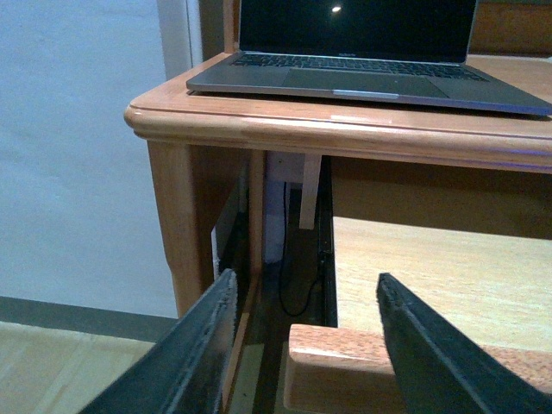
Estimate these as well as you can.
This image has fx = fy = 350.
* **sideways move to the desk leg @ (177,224):** 10 cm to the left
* **the desk leg @ (177,224) offset from fingertips along pointing direction:** 21 cm
